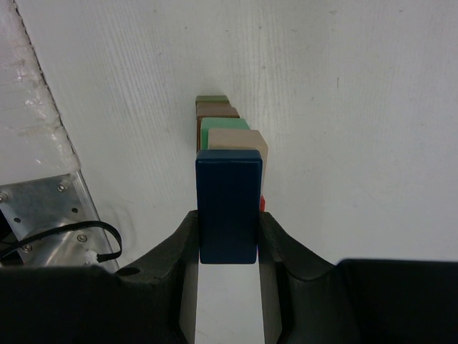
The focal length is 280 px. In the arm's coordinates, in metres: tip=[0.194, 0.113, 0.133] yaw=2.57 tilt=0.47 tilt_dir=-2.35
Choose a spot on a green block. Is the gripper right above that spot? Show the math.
Green block: pixel (210, 122)
Going straight down, the gripper lands at: (232, 210)
Error right in the picture ≈ -0.009 m
Error up in the picture ≈ 0.037 m
Picture right, in the arm's axes = (cos(yaw), sin(yaw)) = (cos(2.57), sin(2.57)) = (-0.841, 0.541)
Picture up, in the arm's axes = (-sin(yaw), cos(yaw)) = (-0.541, -0.841)
Move = error right * picture right + error up * picture up = -0.009 * (-0.841, 0.541) + 0.037 * (-0.541, -0.841) = (-0.012, -0.036) m
Goal = tip + move = (0.194, 0.113) + (-0.012, -0.036) = (0.182, 0.077) m
Distance to move = sqrt((-0.012)^2 + (-0.036)^2) = 0.038 m
Lined up (within 0.02 m)? 0.038 >= 0.02, so no
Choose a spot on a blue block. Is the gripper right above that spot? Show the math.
Blue block: pixel (227, 175)
Going straight down, the gripper lands at: (232, 210)
Error right in the picture ≈ -0.004 m
Error up in the picture ≈ 0.026 m
Picture right, in the arm's axes = (cos(yaw), sin(yaw)) = (cos(2.57), sin(2.57)) = (-0.841, 0.541)
Picture up, in the arm's axes = (-sin(yaw), cos(yaw)) = (-0.541, -0.841)
Move = error right * picture right + error up * picture up = -0.004 * (-0.841, 0.541) + 0.026 * (-0.541, -0.841) = (-0.011, -0.024) m
Goal = tip + move = (0.194, 0.113) + (-0.011, -0.024) = (0.183, 0.089) m
Distance to move = sqrt((-0.011)^2 + (-0.024)^2) = 0.026 m
Lined up (within 0.02 m)? 0.026 >= 0.02, so no
